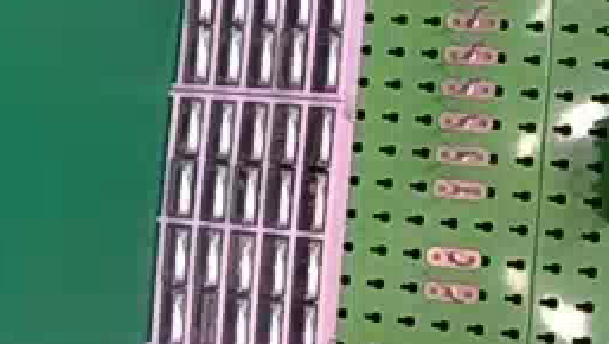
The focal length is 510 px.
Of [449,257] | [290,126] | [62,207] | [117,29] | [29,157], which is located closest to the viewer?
[29,157]

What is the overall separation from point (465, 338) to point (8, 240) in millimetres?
588

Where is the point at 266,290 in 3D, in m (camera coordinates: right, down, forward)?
(-0.045, 0.146, 0.637)

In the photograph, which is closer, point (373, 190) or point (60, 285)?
point (60, 285)

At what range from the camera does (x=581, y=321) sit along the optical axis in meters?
0.696

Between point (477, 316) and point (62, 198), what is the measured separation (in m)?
0.560

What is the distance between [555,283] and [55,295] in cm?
62.8

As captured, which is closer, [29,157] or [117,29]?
[29,157]

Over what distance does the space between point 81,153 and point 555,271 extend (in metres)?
0.639

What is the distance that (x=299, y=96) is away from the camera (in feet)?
2.073

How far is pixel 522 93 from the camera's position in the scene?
2.415 feet

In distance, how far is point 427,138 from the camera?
750mm

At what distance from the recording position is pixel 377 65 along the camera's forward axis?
769 mm

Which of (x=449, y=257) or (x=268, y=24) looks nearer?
(x=268, y=24)

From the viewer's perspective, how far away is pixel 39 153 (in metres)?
0.454

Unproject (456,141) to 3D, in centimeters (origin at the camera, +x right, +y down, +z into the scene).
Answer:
(22.4, -4.6, 74.1)

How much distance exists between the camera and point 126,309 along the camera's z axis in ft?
2.001

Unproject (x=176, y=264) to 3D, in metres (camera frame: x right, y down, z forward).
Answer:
(-0.158, 0.115, 0.652)

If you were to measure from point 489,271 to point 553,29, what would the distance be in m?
0.365

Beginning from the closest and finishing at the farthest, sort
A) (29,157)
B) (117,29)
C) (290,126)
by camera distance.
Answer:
(29,157), (117,29), (290,126)

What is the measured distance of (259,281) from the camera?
63.5 centimetres

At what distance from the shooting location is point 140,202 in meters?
0.624

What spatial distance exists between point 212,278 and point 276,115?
0.218 meters
